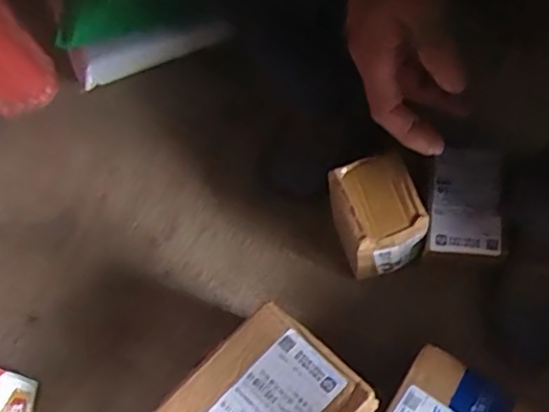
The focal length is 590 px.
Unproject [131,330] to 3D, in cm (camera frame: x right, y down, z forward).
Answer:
(-15.1, 13.7, 68.1)

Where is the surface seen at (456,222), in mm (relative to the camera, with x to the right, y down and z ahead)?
(194, 17, 604)

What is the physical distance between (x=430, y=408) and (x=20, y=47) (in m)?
0.69

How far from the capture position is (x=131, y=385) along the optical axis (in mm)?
649

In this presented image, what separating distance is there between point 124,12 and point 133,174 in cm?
18.7

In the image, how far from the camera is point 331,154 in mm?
710

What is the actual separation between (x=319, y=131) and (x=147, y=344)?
0.31 metres

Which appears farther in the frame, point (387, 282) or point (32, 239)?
point (32, 239)

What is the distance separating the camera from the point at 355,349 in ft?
2.11

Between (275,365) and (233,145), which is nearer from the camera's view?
(275,365)

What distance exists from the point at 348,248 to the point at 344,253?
0.084 ft

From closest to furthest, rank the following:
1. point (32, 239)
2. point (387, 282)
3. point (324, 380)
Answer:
point (324, 380) → point (387, 282) → point (32, 239)

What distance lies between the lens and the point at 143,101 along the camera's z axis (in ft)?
2.60

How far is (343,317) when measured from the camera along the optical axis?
65.8 cm

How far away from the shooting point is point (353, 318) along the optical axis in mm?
655

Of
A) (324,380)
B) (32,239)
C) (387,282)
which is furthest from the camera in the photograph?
(32,239)

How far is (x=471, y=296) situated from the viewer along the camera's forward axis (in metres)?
0.60

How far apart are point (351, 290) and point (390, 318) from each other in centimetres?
5.6

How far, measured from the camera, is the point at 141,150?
77.5 cm

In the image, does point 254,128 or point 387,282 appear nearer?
point 387,282

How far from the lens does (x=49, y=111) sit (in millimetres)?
799

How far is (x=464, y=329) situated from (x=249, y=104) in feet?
1.23

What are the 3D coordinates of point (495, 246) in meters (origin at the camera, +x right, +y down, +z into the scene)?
(0.232, 0.043, 0.585)
